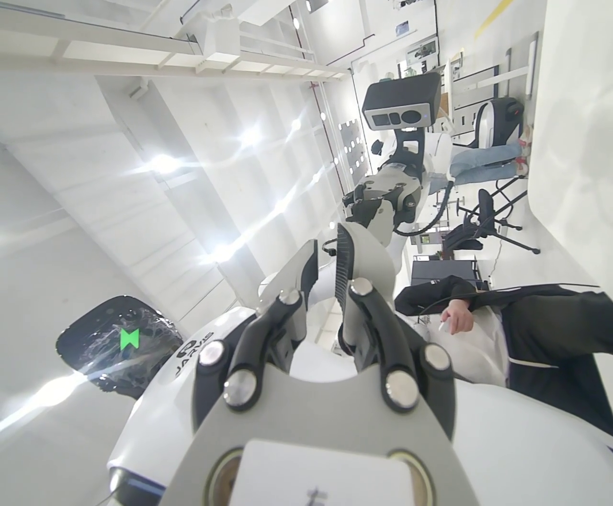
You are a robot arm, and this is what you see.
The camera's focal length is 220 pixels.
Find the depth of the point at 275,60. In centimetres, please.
It's roughly 479.4 centimetres from the lens.
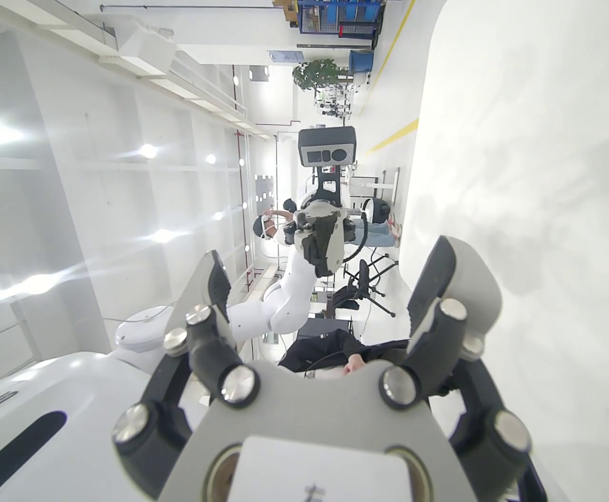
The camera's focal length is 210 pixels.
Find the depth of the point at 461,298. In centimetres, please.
It's roughly 7.5 centimetres from the lens.
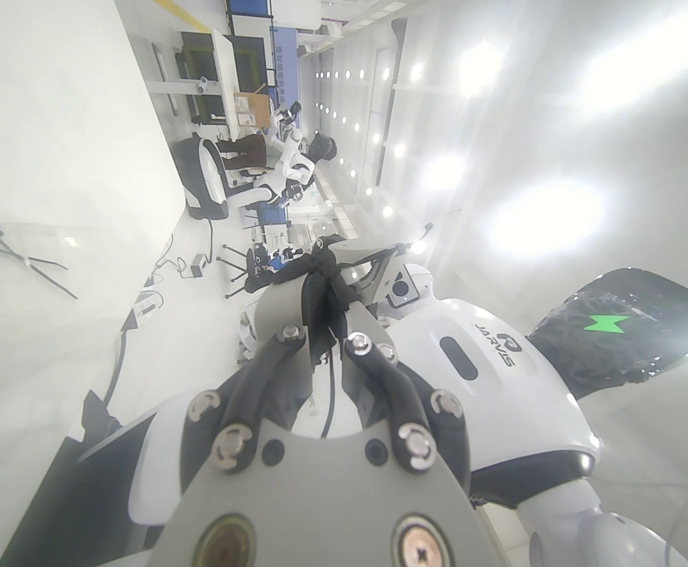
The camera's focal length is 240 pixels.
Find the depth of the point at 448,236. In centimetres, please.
It's roughly 435.7 centimetres from the lens.
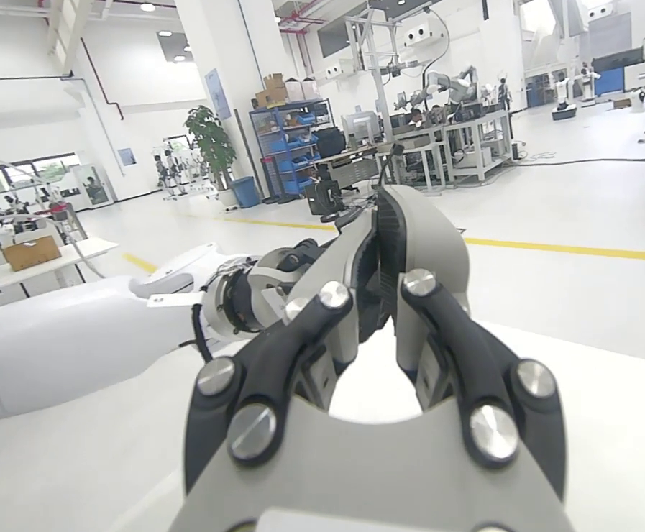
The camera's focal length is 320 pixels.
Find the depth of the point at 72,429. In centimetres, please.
It's roughly 194.1 centimetres from the lens.
